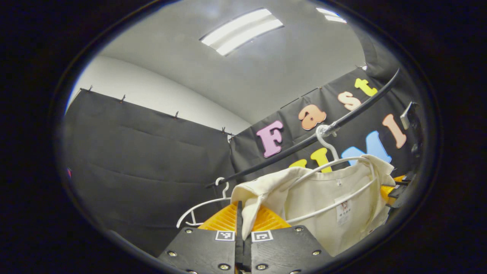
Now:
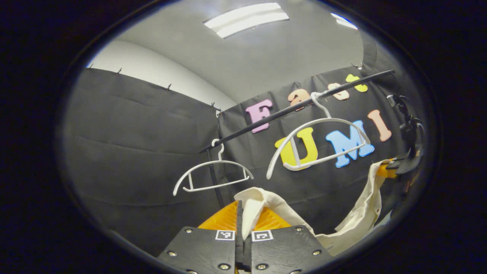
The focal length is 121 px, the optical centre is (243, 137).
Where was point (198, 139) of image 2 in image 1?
[210, 167]
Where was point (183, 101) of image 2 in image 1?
[193, 128]
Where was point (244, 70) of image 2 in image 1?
[252, 90]
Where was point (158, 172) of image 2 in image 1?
[170, 201]
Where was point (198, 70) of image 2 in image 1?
[207, 93]
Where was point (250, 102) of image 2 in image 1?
[260, 125]
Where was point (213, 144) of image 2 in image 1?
[217, 182]
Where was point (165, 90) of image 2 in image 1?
[172, 118]
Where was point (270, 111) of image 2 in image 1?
[281, 133]
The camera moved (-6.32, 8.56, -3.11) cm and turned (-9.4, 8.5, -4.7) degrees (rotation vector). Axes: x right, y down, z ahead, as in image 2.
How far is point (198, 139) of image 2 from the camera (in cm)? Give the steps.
Match in image 1: (210, 167)
Lens distortion: too large to triangulate
Depth by eye ≈ 108.1 cm
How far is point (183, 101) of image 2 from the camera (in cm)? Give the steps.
Match in image 1: (193, 128)
Lens distortion: too large to triangulate
Depth by eye ≈ 113.0 cm
